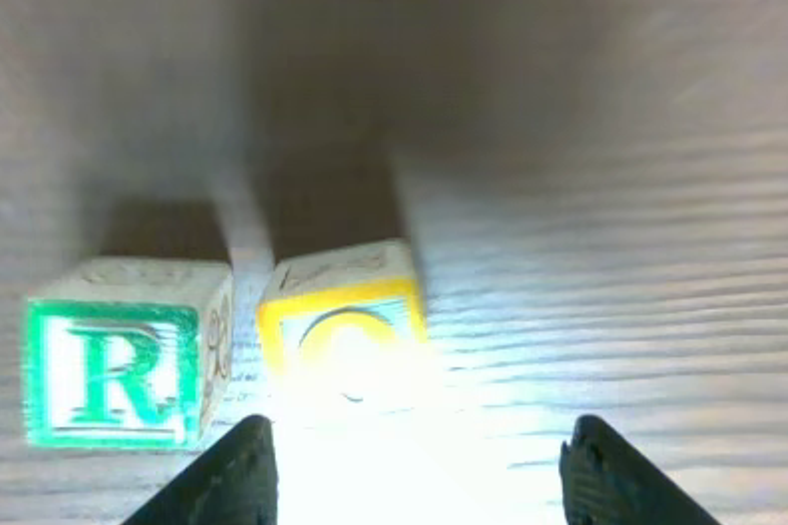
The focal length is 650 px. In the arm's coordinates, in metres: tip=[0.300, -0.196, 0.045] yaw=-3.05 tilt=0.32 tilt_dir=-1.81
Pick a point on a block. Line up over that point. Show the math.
Block: pixel (128, 352)
Spot straight below the gripper: (396, 387)
Error right in the picture ≈ -0.047 m
Error up in the picture ≈ 0.007 m
Picture right, in the arm's axes = (cos(yaw), sin(yaw)) = (cos(-3.05), sin(-3.05)) = (-0.996, -0.091)
Picture up, in the arm's axes = (-sin(yaw), cos(yaw)) = (0.091, -0.996)
Move = error right × picture right + error up × picture up = -0.047 × (-0.996, -0.091) + 0.007 × (0.091, -0.996) = (0.047, -0.003) m
Goal = tip + move = (0.300, -0.196) + (0.047, -0.003) = (0.347, -0.199) m
Length of the move = √(0.047² + (-0.003)²) = 0.047 m
Lined up already (within 0.02 m)? 0.047 ≥ 0.02, so no
